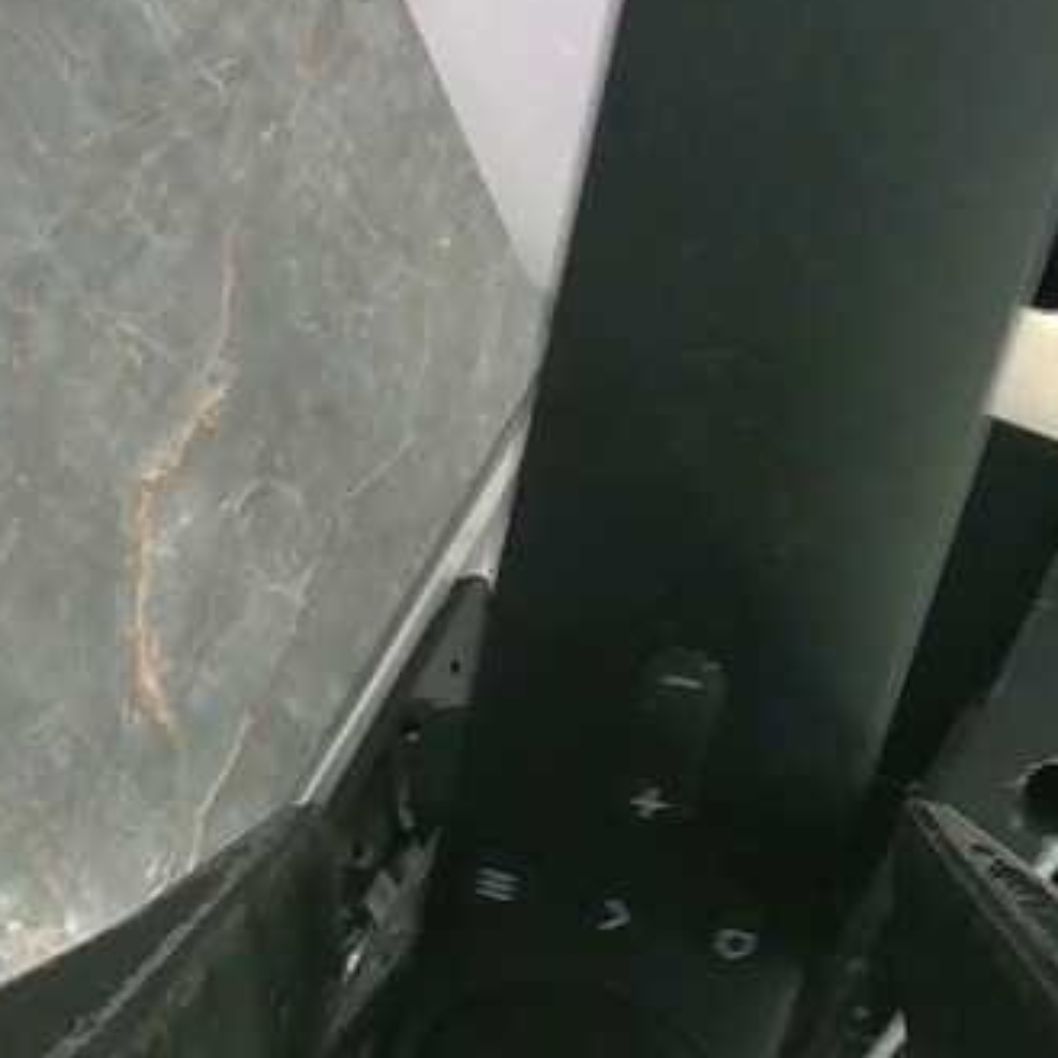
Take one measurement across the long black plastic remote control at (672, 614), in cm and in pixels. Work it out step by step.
True span: about 3.9 cm
Opposite edges: (499, 575), (904, 667)
Span in pixels = sqrt((904 - 499)^2 + (667 - 575)^2) = 415 px
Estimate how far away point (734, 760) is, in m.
0.136
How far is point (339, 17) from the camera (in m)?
0.561
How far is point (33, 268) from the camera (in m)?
0.402
